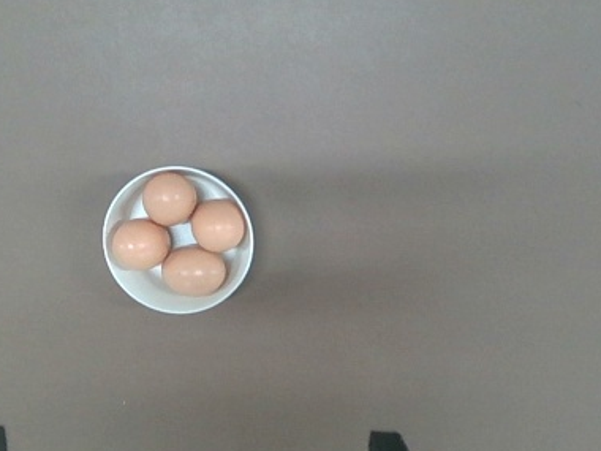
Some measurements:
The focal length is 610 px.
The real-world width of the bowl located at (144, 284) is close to 0.121 m.
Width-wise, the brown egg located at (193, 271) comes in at 0.050 m.
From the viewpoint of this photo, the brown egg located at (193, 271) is 0.483 m away.
